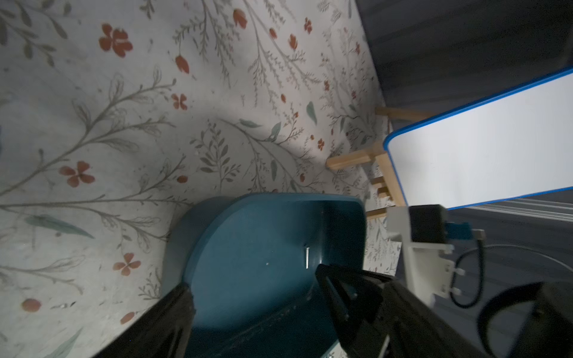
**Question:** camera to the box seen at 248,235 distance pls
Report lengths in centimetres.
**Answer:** 21

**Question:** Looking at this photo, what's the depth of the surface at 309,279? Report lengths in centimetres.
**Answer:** 30

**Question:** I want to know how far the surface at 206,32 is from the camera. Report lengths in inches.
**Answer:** 6

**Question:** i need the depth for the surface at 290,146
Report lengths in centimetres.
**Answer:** 25

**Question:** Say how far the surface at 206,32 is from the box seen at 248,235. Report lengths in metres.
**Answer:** 0.18

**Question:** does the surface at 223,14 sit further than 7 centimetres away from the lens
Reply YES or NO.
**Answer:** YES.

